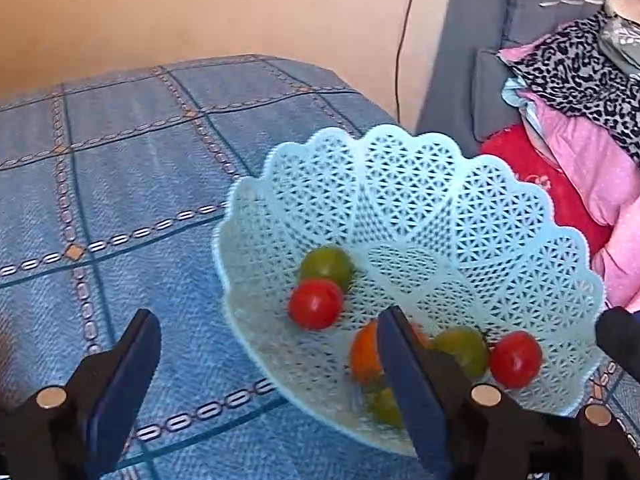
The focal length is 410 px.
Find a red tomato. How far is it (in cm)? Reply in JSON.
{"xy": [315, 305], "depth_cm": 20.0}
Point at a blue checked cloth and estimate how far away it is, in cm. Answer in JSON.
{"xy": [37, 217], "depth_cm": 25.7}
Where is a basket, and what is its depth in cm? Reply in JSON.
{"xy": [445, 235], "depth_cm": 26.1}
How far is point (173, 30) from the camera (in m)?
0.982
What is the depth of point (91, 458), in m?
0.061
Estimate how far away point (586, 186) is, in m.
0.958
